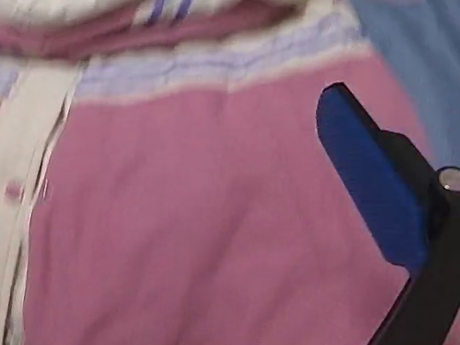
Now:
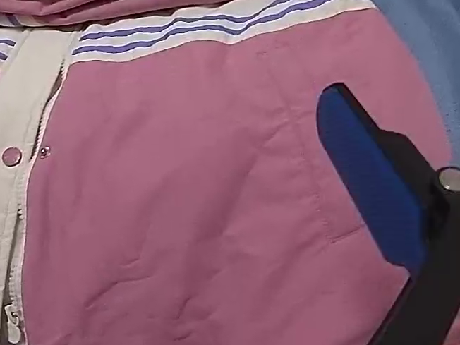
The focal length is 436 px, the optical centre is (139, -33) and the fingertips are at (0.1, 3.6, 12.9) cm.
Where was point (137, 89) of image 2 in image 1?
[137, 133]
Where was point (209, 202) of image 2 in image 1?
[206, 245]
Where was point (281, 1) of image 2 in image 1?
[282, 43]
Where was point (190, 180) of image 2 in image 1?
[188, 224]
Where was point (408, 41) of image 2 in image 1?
[405, 84]
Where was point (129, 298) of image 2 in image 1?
[127, 332]
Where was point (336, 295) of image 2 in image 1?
[328, 330]
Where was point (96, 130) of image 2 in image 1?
[96, 173]
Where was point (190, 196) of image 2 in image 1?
[188, 239]
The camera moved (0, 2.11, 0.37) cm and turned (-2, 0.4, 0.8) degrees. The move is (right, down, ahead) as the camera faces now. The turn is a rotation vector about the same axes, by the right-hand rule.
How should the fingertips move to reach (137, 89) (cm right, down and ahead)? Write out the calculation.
Match in image 1: (137, 133)
Lens distortion: too large to triangulate
Depth by eye ~ 29.3 cm
Right of the camera ~ -0.2 cm
Down from the camera ~ 8.4 cm
From the fingertips = (right, down, depth) - fingertips = (-0.2, 8.4, 29.3) - (0.1, 3.6, 12.9) = (-0.3, 4.8, 16.4) cm
Between the fingers? no
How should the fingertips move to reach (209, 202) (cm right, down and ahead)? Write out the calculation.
Match in image 1: (206, 245)
Lens distortion: too large to triangulate
Depth by eye ~ 21.0 cm
Right of the camera ~ 3.8 cm
Down from the camera ~ 12.8 cm
From the fingertips = (right, down, depth) - fingertips = (3.8, 12.8, 21.0) - (0.1, 3.6, 12.9) = (3.7, 9.2, 8.1) cm
Between the fingers? no
